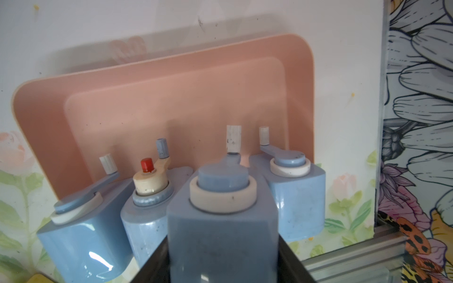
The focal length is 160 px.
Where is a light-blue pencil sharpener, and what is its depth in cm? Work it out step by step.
Location: (84, 237)
Opposite edges: (66, 196), (130, 260)
Apparent span = √((130 − 66)² + (260 − 196)²) = 91 px
True span ≈ 7.8 cm
Depth = focal length × true span / apparent span = 160 × 7.8 / 91 = 13.7 cm
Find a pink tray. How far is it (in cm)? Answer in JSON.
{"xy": [88, 114], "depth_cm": 17.7}
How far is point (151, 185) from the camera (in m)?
0.13
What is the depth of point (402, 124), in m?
0.24
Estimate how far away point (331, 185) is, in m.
0.24
